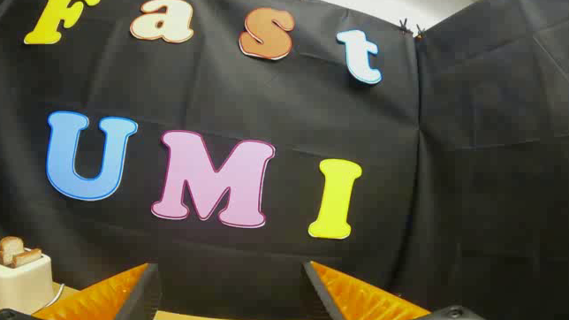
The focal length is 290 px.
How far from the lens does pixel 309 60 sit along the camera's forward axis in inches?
39.43

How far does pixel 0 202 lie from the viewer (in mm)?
625

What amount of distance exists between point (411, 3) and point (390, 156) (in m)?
1.408

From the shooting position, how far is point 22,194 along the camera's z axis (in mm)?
659

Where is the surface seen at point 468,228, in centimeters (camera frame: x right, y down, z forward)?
(61.0, 25.6, 78.0)

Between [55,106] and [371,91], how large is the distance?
1.144 metres

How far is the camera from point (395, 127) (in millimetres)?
1046

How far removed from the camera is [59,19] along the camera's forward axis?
2.479ft

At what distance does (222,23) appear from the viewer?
3.080 feet

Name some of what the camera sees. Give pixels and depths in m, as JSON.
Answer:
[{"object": "white toaster", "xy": [14, 279], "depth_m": 0.348}]

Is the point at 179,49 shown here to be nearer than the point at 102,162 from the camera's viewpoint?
No

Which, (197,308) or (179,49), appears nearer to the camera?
(197,308)

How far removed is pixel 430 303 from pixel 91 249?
1.118m

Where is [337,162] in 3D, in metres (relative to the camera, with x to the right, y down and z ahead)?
(0.175, 0.009, 0.948)

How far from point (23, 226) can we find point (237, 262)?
2.422 feet

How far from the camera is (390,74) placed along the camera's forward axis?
1.098 metres

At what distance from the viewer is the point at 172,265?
2.515 feet
